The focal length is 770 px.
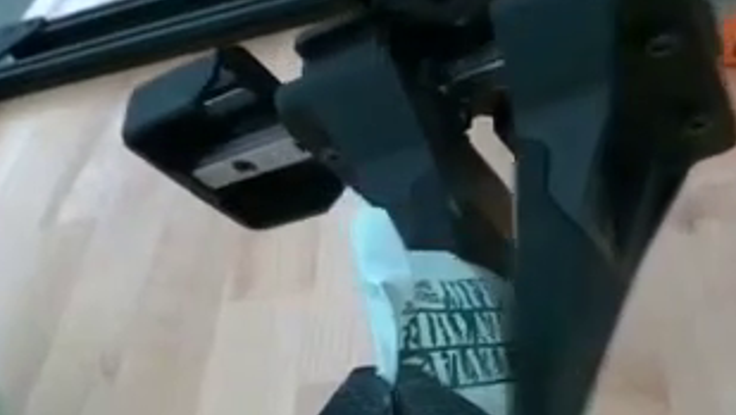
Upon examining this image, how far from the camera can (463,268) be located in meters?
0.14

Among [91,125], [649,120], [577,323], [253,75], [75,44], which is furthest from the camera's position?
[75,44]

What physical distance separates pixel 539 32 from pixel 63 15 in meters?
0.61

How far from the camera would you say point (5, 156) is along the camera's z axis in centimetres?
52.6

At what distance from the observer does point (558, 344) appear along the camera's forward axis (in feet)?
0.42

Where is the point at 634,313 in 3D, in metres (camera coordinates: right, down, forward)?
(0.101, 0.041, 0.300)

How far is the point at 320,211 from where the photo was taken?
0.22 meters

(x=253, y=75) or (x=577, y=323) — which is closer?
(x=577, y=323)

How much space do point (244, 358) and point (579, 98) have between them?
0.782 feet

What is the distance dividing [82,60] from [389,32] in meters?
0.46

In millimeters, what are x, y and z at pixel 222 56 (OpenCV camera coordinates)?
(-35, -36, 185)

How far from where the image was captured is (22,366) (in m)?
0.37

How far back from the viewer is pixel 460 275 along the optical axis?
0.14 metres

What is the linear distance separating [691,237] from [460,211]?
200 mm

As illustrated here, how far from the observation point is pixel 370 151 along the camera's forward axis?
15.6cm

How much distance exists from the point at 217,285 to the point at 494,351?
0.859 ft

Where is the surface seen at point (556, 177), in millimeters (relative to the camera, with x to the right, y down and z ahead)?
(31, -5, 133)

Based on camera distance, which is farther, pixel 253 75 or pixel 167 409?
pixel 167 409

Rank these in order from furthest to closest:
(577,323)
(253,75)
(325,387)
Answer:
(325,387)
(253,75)
(577,323)

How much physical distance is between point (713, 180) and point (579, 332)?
235mm

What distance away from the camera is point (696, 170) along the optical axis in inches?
13.45

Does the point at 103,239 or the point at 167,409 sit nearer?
the point at 167,409

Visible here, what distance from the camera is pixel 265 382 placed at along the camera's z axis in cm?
32.5
